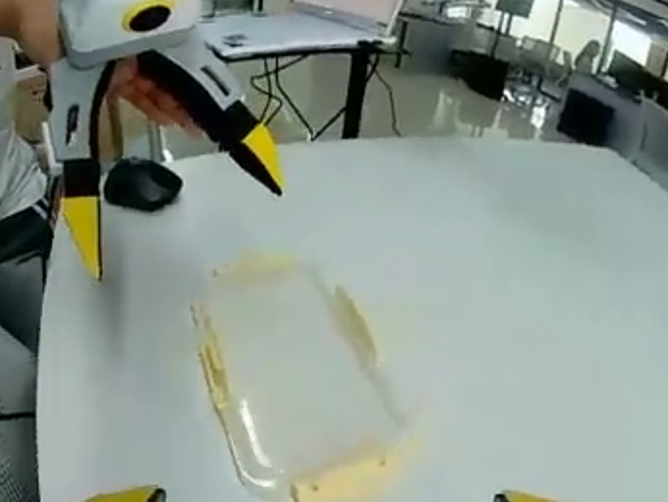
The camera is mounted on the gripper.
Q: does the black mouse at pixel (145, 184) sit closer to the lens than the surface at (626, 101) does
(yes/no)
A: Yes.
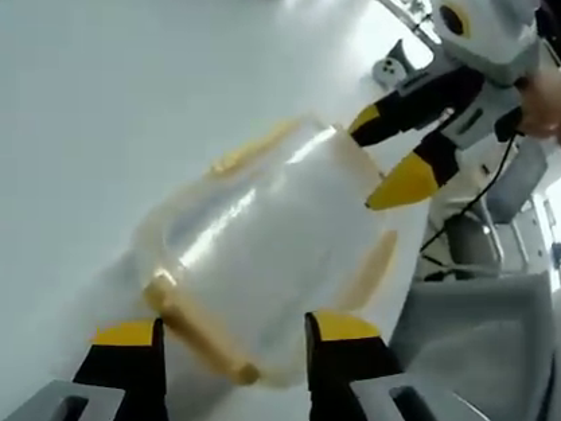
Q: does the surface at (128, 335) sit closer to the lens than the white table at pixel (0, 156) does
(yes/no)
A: Yes.
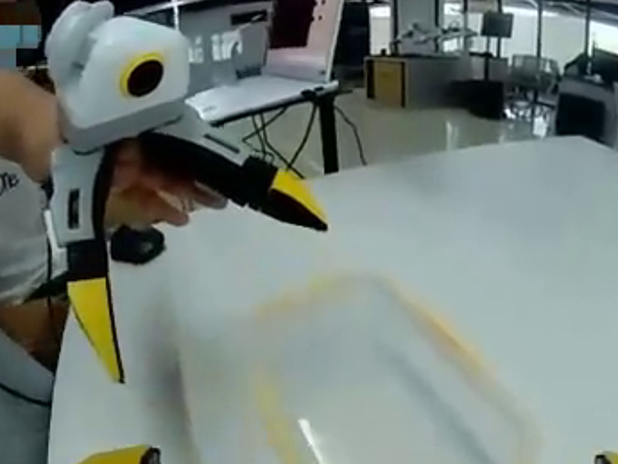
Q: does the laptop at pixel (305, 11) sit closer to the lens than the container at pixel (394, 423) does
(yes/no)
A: No.
